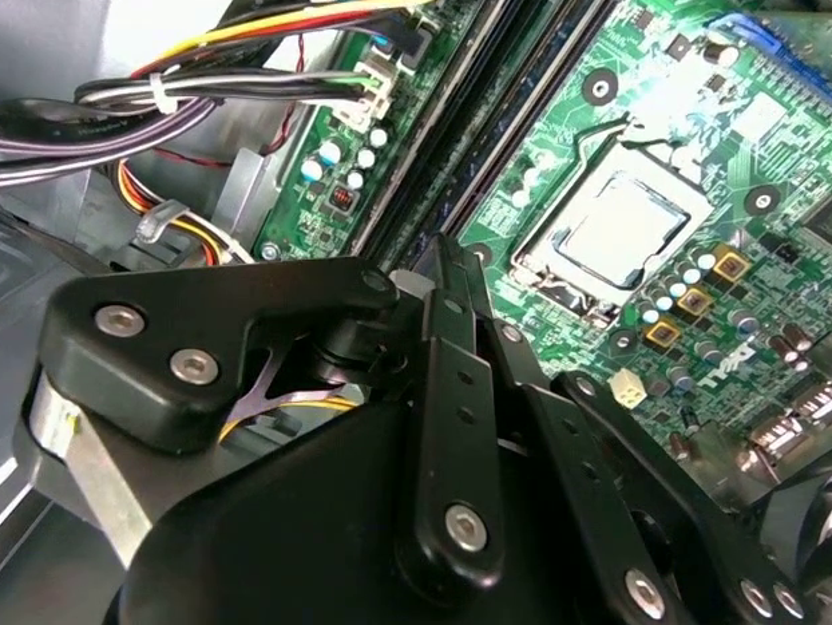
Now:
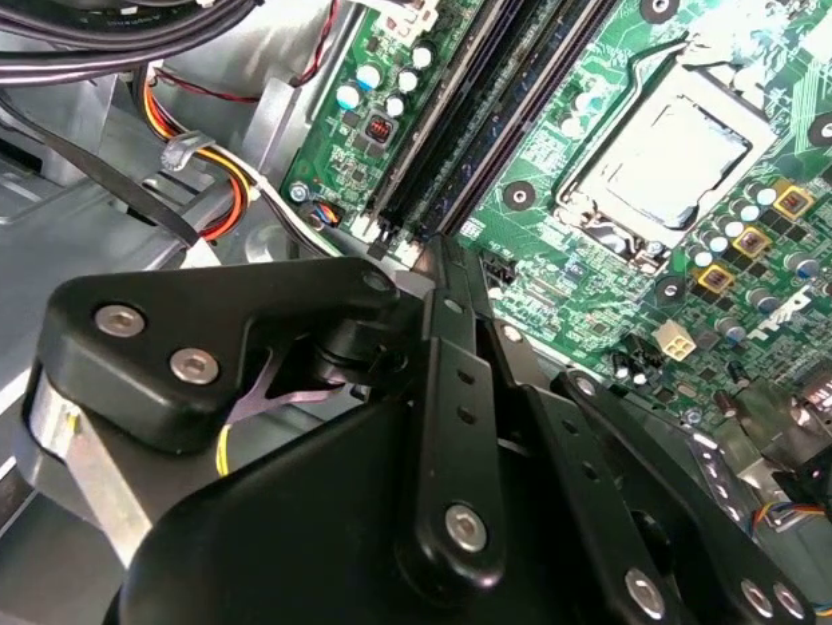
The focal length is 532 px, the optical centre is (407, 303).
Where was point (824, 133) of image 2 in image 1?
[759, 204]
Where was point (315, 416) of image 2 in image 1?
hidden
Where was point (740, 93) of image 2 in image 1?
[677, 169]
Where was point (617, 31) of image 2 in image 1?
[562, 111]
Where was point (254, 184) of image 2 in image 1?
[226, 247]
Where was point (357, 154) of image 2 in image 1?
[324, 218]
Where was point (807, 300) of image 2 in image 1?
[751, 351]
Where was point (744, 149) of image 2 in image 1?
[684, 218]
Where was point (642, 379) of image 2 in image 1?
hidden
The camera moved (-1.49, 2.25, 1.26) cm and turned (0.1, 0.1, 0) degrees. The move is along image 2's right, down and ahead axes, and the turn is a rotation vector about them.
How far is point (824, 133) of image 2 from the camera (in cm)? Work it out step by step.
Match in image 1: (759, 204)
Lens distortion: small
Without the rotation = (759, 204) rotated by (-0.1, -0.1, 0) degrees = (758, 205)
Parallax in y = 205 - 133 = 72 px
Pixels from centre = 205 - 303 = -98 px
Depth = (focal length × move down - pixels from centre × move ahead) / parallax = (532 × 2.25 - (-98) × 1.26) / 72 = (1197 - (-123.48)) / 72 = 1320.48 / 72 = 18.3 cm
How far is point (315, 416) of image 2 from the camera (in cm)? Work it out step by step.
Match in image 1: hidden, so can't triangulate
Estimated depth ≈ 28.7 cm
